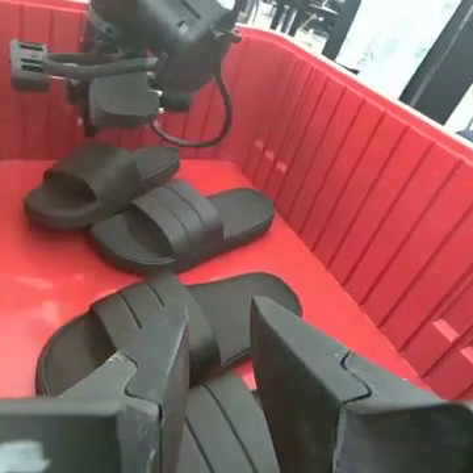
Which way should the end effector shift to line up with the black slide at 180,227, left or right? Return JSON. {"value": "left"}
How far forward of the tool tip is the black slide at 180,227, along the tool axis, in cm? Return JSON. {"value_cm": 32.1}
